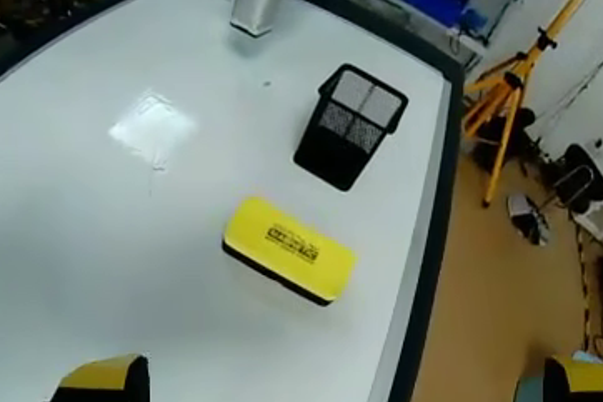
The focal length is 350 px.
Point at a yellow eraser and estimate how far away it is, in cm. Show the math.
Location: (265, 237)
Opposite edges: (232, 219), (347, 284)
Size in the image = sqrt((347 - 232)**2 + (284 - 219)**2) = 132 px
Physical size ~ 10.9 cm
Distance from the camera = focal length * physical size / size in the image = 350 * 10.9 / 132 = 28.9 cm
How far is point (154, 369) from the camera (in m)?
0.212
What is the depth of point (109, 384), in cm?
6.4
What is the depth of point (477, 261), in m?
1.550
